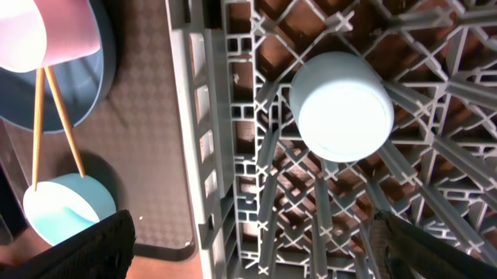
Quick sanity check: is the light-blue cup closer than 90 centimetres to the end effector tips? (yes/no) -> yes
